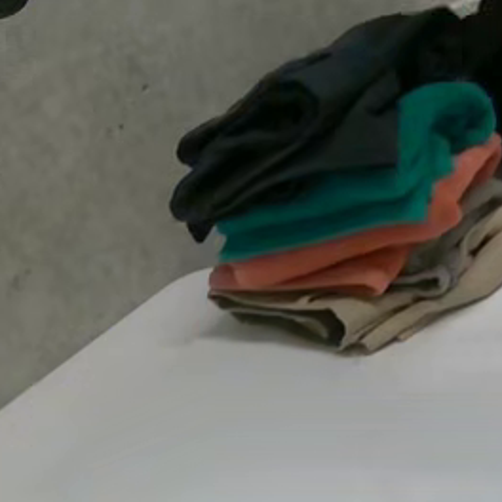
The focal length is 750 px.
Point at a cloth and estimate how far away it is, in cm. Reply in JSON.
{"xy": [318, 118], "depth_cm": 53.0}
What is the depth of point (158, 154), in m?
0.988
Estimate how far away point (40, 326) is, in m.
0.824
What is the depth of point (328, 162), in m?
0.552
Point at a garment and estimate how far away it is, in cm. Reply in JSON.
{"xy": [347, 322], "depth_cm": 55.9}
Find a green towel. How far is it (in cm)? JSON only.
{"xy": [444, 122], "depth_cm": 59.2}
